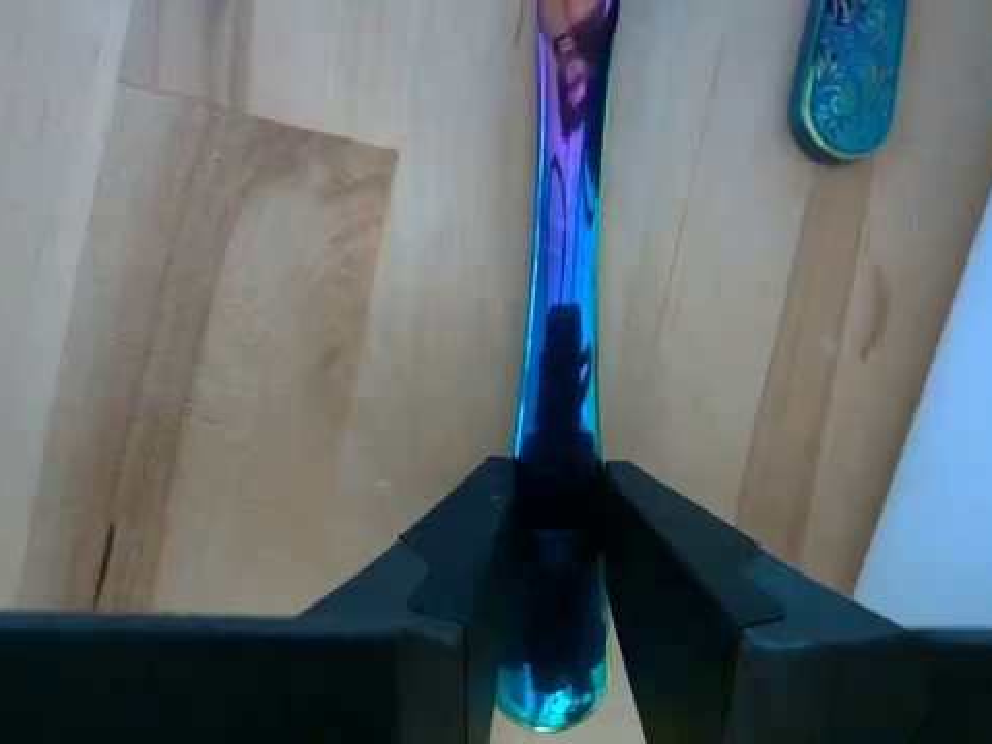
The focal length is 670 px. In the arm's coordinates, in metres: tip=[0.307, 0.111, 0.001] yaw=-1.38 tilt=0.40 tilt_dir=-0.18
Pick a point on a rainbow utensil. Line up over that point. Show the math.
Rainbow utensil: at (567, 311)
Spot straight below the gripper: (557, 495)
Error right in the image: about 0.001 m
Error up in the image: about 0.029 m
Image right, in the arm's axes = (cos(yaw), sin(yaw)) = (cos(-1.38), sin(-1.38)) = (0.190, -0.982)
Image up, in the arm's axes = (-sin(yaw), cos(yaw)) = (0.982, 0.190)
Move = error right * image right + error up * image up = 0.001 * (0.190, -0.982) + 0.029 * (0.982, 0.190) = (0.029, 0.005) m
Target = tip + move = (0.307, 0.111) + (0.029, 0.005) = (0.336, 0.116) m
Length of the move = sqrt(0.029^2 + 0.005^2) = 0.029 m
Already lined up (within 0.02 m)? 0.029 >= 0.02, so no
